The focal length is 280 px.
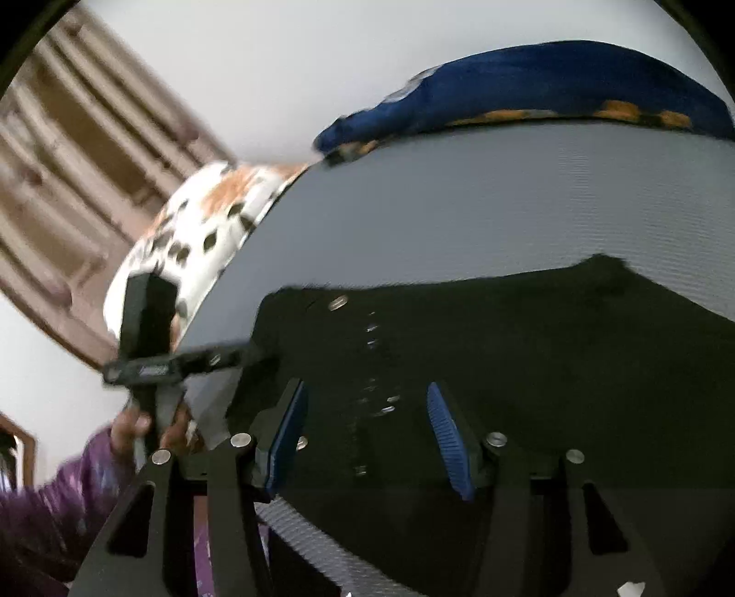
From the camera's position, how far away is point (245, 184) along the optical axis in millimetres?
630

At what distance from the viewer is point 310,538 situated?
6.03 inches

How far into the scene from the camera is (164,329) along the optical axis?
25.7 centimetres

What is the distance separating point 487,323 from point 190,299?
609 mm

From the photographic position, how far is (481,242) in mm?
234

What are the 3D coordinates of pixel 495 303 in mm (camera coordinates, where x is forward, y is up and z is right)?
(172, 4, 86)

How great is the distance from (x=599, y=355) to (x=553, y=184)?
0.195 meters

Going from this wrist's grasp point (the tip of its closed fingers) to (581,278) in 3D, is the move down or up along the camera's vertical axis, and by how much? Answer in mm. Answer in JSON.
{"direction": "up", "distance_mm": 57}

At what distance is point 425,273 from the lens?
0.250 meters

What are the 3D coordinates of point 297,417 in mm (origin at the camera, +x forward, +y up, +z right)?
(97, -40, -25)

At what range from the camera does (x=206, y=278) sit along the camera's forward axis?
57.2 centimetres

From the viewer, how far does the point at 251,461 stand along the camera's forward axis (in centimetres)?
7.1

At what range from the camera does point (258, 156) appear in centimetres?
81.0

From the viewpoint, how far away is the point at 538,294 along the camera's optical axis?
0.514 ft

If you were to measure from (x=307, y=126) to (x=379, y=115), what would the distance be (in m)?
0.302

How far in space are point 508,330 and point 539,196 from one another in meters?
0.162

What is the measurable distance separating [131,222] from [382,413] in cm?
101.9

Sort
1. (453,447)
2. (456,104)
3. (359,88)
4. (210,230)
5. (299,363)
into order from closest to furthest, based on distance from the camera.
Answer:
(453,447), (299,363), (456,104), (359,88), (210,230)

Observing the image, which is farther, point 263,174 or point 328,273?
point 263,174

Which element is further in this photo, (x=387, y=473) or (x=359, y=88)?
(x=359, y=88)

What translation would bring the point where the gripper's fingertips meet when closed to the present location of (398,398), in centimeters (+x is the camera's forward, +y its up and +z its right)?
(5.3, -2.3, 2.1)

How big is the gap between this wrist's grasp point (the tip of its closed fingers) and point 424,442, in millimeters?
63

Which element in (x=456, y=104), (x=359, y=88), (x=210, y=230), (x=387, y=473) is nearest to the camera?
(x=387, y=473)

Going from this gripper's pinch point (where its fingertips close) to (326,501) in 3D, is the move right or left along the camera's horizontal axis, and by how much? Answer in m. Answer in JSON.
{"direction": "left", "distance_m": 0.028}

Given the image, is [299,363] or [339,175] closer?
[299,363]

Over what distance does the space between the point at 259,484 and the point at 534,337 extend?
160 mm

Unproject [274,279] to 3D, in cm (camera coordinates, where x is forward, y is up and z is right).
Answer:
(40.3, 4.4, -13.6)
